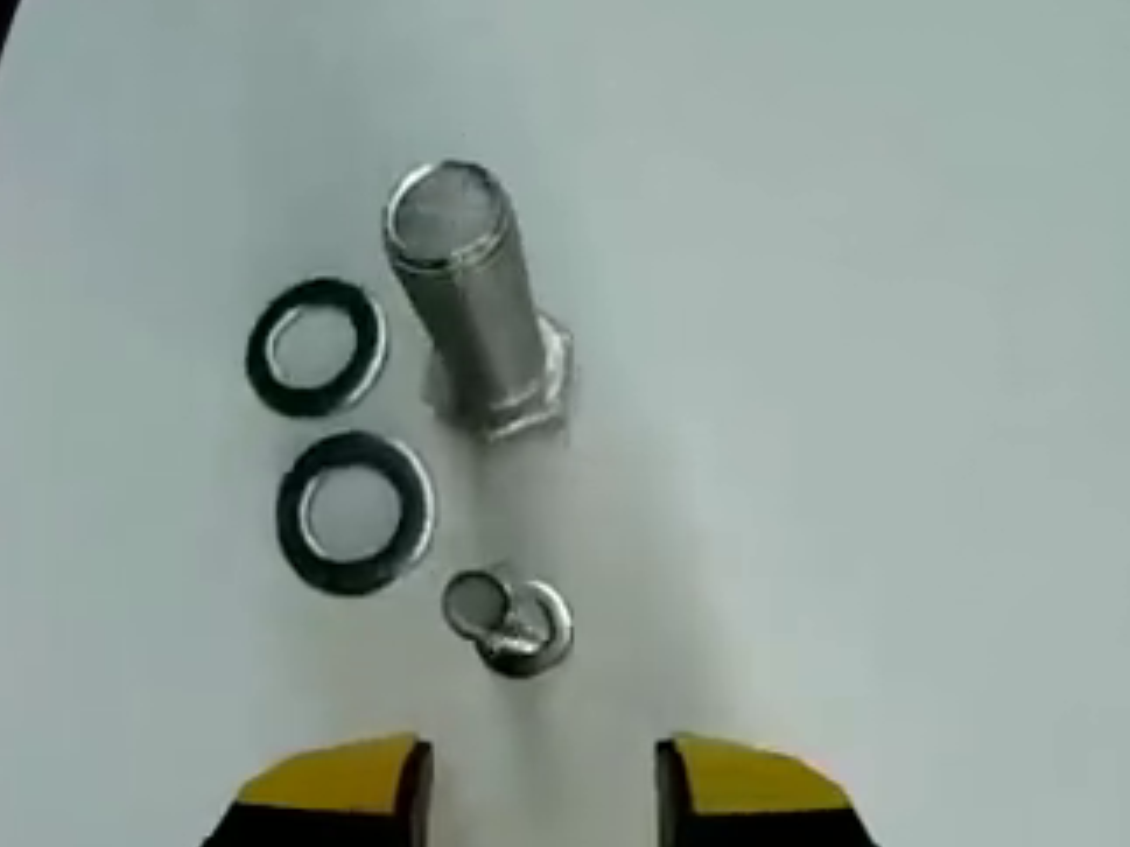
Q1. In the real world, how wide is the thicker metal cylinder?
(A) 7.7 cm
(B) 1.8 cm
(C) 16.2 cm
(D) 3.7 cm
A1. (B) 1.8 cm

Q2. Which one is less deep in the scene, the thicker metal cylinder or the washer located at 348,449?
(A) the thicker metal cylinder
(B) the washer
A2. (A) the thicker metal cylinder

